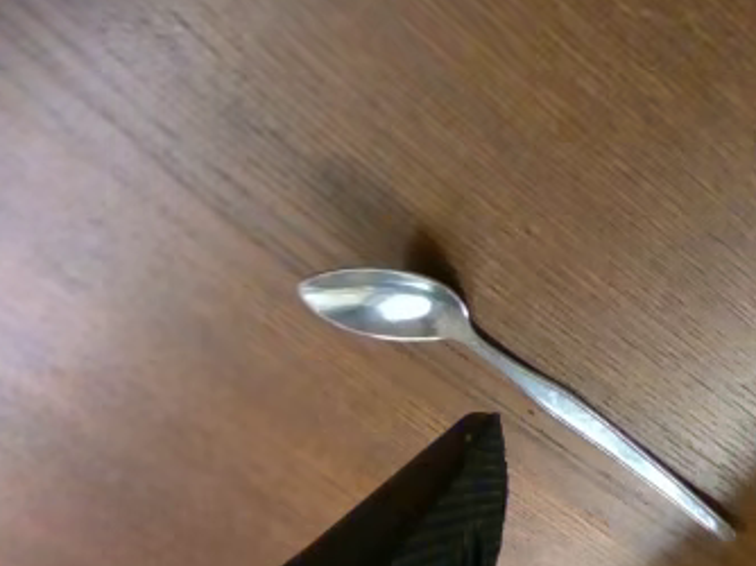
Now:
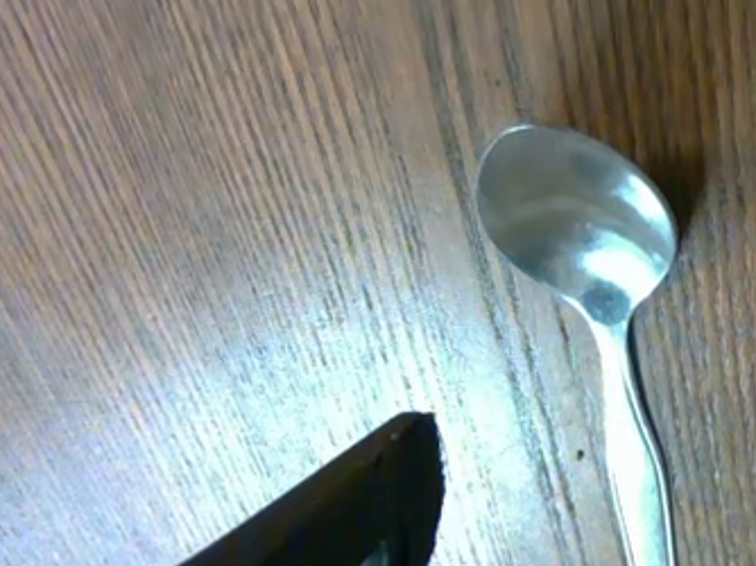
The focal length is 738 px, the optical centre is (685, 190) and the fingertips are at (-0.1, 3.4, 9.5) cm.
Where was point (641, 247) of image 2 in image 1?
[431, 298]
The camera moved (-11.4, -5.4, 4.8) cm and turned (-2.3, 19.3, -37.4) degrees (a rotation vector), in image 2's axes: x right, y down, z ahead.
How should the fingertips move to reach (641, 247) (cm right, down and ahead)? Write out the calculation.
In image 1: (431, 298)
Lens distortion: small
Without the rotation = (431, 298) rotated by (2.3, -19.3, 37.4) degrees = (114, -14)
Disparity in x = 114 - 641 = -527 px
Pixels from centre = 114 - 685 = -571 px
Depth = (focal length * move right - pixels from centre * move ahead) / disparity = (738 * (-11.4) - (-571) * 4.8) / (-527) = (-8413.2 - (-2740.8)) / (-527) = -5672.4 / (-527) = 10.8 cm
Right of the camera = (x - centre x) * depth / focal length = (641 - 685) * 10.8 / 738 = -0.6 cm
Down from the camera = (y - centre y) * depth / focal length = (247 - 190) * 10.8 / 738 = 0.8 cm
From the fingertips = (right, down, depth) - fingertips = (-0.6, 0.8, 10.8) - (-0.1, 3.4, 9.5) = (-0.5, -2.6, 1.3) cm
Would the fingertips close on that exact spot? no
